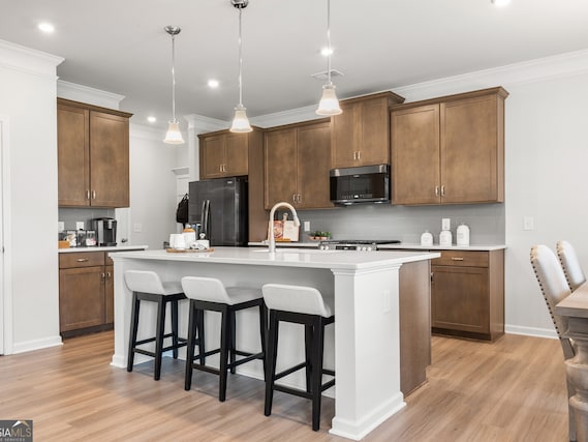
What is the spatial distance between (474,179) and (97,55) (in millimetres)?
3633

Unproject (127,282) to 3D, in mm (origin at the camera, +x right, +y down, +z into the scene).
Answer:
(-1205, 442, 3447)

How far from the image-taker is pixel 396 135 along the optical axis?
16.3ft

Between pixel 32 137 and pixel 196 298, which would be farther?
pixel 32 137

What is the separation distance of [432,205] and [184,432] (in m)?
3.53

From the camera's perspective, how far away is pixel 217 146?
634cm

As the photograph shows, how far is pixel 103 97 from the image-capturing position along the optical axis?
17.8 feet

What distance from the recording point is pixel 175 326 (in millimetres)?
3567

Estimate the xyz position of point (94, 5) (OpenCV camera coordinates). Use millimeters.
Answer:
(-1382, -1489, 3300)

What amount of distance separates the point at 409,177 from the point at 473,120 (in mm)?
818

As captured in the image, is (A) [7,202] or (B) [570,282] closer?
(B) [570,282]

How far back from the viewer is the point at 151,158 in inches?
298

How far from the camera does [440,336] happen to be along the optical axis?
4497 mm

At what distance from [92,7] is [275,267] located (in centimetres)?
222

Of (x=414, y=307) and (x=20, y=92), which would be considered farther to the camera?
(x=20, y=92)

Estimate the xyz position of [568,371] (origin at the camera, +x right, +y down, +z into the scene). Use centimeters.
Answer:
(106, 58, 181)

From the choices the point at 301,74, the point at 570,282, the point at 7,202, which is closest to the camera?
the point at 570,282

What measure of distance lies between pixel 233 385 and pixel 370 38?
2.87m

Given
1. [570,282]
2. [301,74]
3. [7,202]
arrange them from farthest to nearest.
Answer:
[301,74] > [7,202] > [570,282]

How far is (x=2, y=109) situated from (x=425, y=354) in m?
3.90

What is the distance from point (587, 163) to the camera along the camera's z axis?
4218 mm

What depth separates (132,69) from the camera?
463 centimetres

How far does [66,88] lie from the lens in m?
5.05
